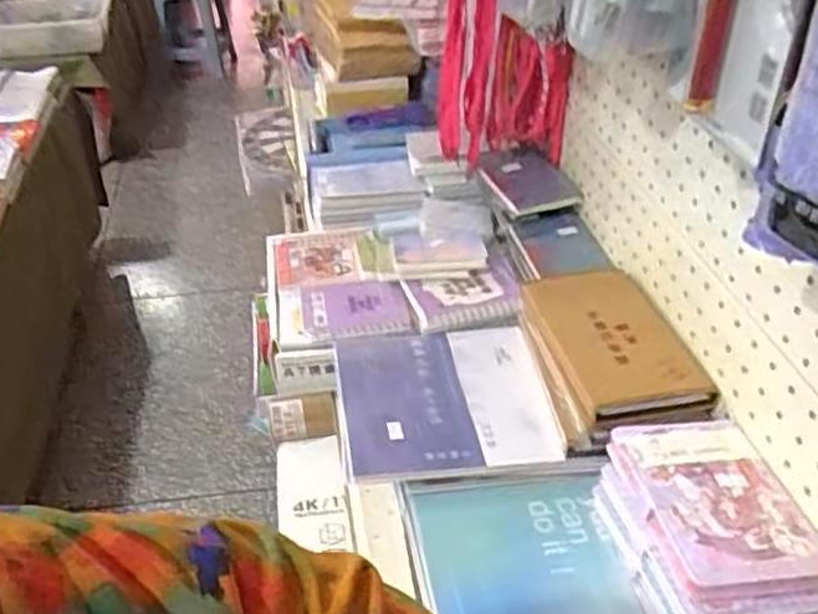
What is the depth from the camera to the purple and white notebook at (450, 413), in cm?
70.3
